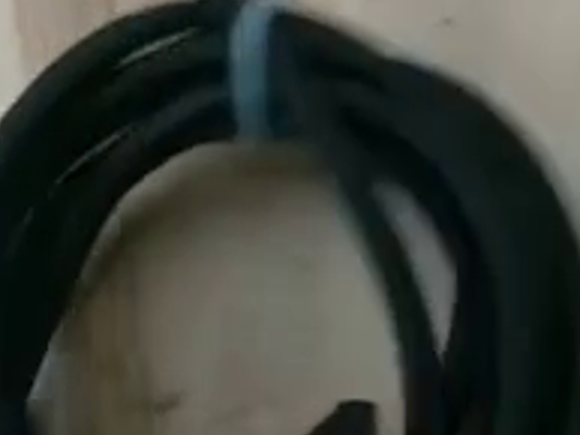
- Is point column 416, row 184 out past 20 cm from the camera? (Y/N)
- N.
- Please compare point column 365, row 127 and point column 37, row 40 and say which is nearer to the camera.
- Point column 365, row 127.
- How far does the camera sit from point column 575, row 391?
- 9.3 cm.
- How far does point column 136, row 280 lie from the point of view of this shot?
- 12.4 cm.
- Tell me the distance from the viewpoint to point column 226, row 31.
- 11.2 cm.
